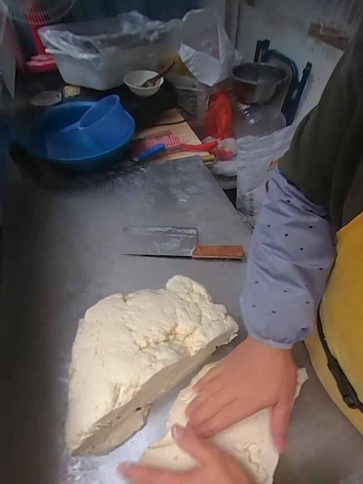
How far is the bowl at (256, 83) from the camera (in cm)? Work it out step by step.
Edges: (232, 77), (287, 77)
Actual size across the view ≈ 29.0 cm
Apparent size = 287 − 232 = 55 px
Focal length ≈ 270 px
Depth = focal length × actual size ÷ apparent size = 270 × 29.0 ÷ 55 = 142.4 cm
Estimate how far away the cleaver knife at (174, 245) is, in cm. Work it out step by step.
Edges: (120, 242), (242, 246)
Actual size across the view ≈ 30.0 cm
Apparent size = √((242 − 120)² + (246 − 242)²) = 122 px
Depth = focal length × actual size ÷ apparent size = 270 × 30.0 ÷ 122 = 66.4 cm
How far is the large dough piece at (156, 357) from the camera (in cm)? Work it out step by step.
Edges: (70, 454), (223, 305)
Actual size across the view ≈ 36.3 cm
Apparent size = √((223 − 70)² + (454 − 305)²) = 214 px
Depth = focal length × actual size ÷ apparent size = 270 × 36.3 ÷ 214 = 45.8 cm
